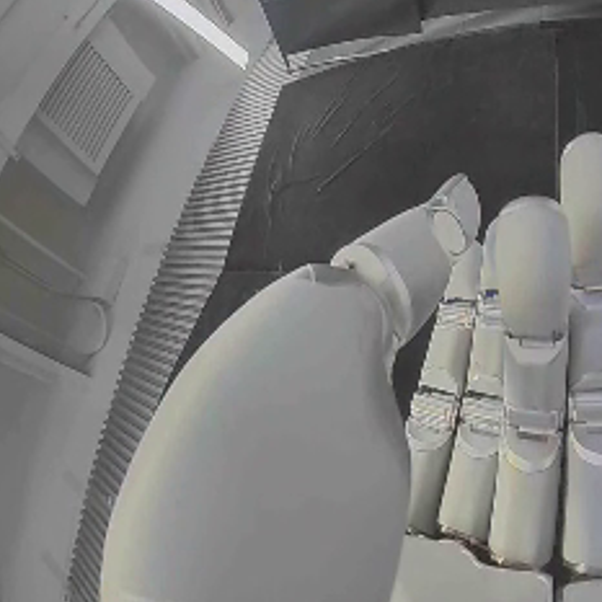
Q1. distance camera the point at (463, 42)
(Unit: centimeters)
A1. 92.9 cm

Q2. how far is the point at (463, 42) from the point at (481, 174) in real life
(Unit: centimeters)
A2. 45.6 cm

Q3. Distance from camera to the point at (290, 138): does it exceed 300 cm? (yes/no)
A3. no

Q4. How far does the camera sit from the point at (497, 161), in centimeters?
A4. 73.6 cm

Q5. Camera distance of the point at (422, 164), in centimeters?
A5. 86.9 cm

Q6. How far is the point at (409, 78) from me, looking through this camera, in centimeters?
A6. 101.2 cm

